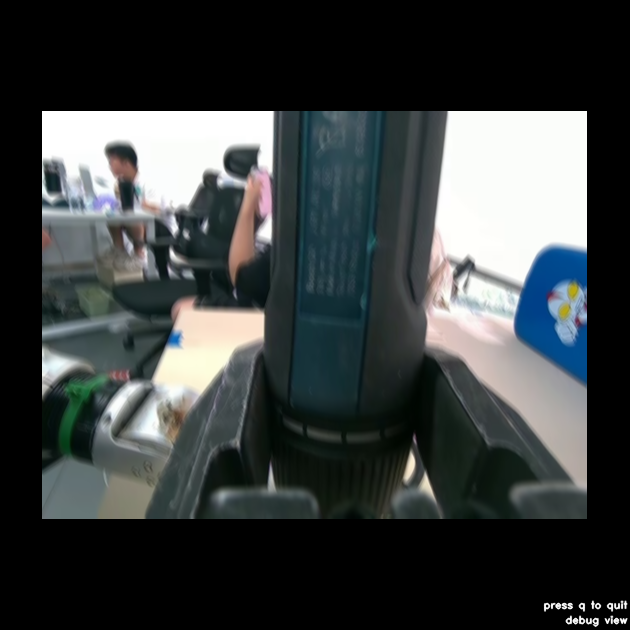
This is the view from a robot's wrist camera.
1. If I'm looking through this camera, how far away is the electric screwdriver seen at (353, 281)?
61 mm
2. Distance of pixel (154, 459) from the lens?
194 mm
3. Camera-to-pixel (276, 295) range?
67 mm
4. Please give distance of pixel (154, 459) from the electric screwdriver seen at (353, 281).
193 mm
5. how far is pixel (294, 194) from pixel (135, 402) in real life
207 mm
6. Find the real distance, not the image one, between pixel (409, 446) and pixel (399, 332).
34 mm
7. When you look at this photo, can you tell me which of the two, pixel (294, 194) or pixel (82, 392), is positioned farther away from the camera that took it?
pixel (82, 392)
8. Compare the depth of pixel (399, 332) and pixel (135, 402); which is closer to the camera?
pixel (399, 332)
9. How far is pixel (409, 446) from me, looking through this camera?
81 mm
